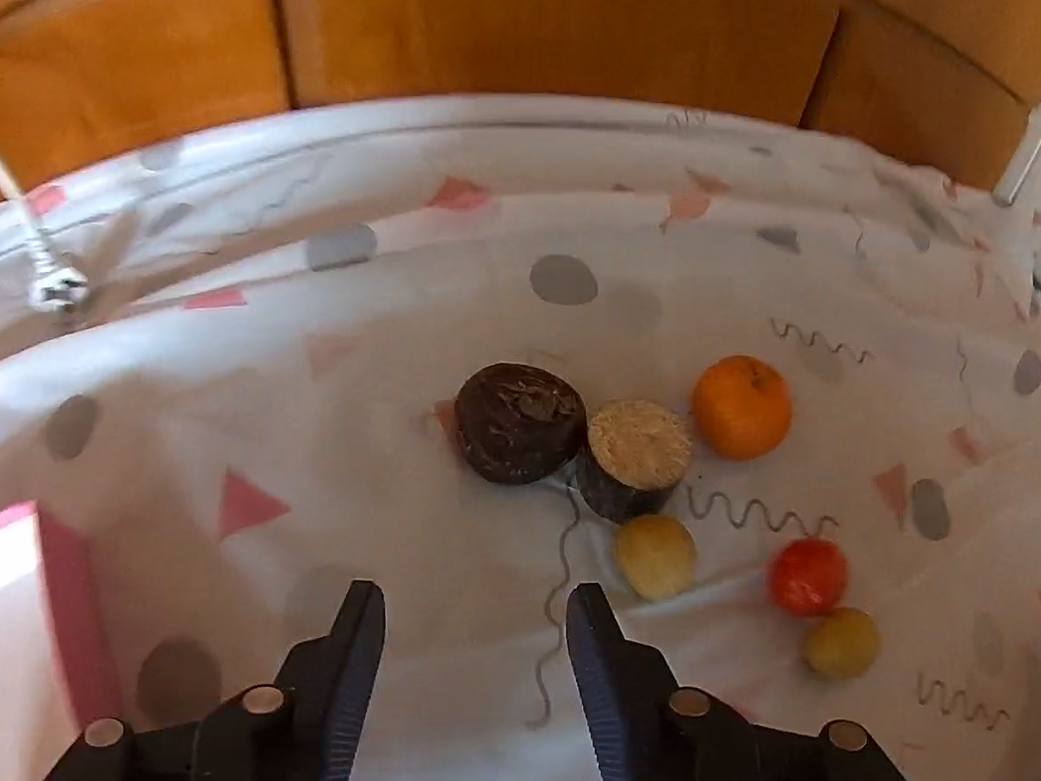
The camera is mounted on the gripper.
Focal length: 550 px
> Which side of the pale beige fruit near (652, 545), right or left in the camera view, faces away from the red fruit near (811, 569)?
left
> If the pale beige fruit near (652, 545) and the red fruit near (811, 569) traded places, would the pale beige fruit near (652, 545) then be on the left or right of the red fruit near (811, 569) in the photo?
right
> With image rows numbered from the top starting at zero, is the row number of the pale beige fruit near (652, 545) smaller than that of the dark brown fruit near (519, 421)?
no
